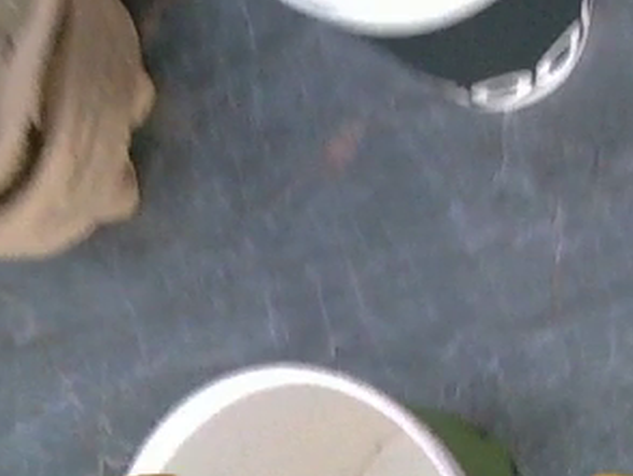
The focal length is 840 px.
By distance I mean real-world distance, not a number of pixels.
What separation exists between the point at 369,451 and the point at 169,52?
7.30 inches

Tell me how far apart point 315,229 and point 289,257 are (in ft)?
0.047

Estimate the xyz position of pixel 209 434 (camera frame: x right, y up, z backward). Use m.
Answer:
(-0.025, -0.045, -0.201)

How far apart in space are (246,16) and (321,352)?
0.459 ft

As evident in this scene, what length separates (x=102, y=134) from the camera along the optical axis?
292 millimetres

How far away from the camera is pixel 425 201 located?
0.292 meters

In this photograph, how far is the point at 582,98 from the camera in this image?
27.2 cm

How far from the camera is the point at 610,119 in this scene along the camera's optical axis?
26.7 cm

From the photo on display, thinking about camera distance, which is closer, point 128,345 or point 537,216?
point 537,216

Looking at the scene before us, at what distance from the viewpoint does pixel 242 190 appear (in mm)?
327

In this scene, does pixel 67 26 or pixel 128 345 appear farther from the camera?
pixel 128 345

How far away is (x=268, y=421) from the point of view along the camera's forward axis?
21.2 cm

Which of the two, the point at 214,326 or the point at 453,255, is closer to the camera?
the point at 453,255

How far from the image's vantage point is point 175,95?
350 mm

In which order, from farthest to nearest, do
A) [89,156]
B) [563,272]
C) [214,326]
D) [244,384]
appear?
[214,326], [89,156], [563,272], [244,384]

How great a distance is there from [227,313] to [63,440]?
0.087m

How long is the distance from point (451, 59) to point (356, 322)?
0.106 metres

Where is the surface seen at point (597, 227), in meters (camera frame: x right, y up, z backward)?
(0.090, 0.003, -0.263)

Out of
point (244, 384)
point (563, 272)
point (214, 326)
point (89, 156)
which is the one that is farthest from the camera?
point (214, 326)

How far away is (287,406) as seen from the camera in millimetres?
206

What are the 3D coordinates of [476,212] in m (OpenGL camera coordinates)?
(0.054, 0.009, -0.282)

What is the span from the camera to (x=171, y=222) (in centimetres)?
33.9

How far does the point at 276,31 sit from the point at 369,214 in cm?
8.7
